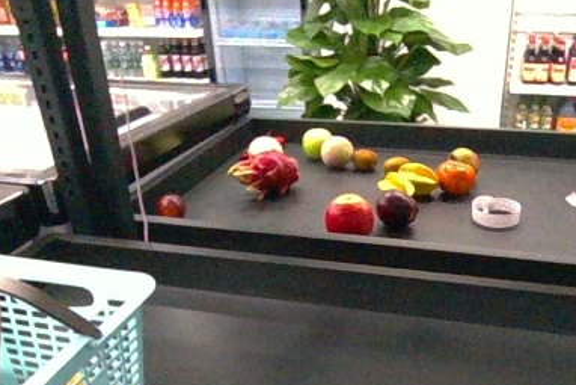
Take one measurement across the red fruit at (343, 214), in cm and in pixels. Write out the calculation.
Actual size ≈ 8.9 cm
Edge pixels: (326, 214), (373, 214)
Apparent size = 373 - 326 = 47 px
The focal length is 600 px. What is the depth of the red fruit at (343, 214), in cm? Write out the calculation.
Distance from the camera = focal length * actual size / apparent size = 600 * 8.9 / 47 = 113.6 cm
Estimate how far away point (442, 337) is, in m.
0.873
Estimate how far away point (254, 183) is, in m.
1.304
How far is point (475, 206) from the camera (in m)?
1.240
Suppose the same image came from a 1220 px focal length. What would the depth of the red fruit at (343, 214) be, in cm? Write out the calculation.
Distance from the camera = focal length * actual size / apparent size = 1220 * 8.9 / 47 = 231.0 cm
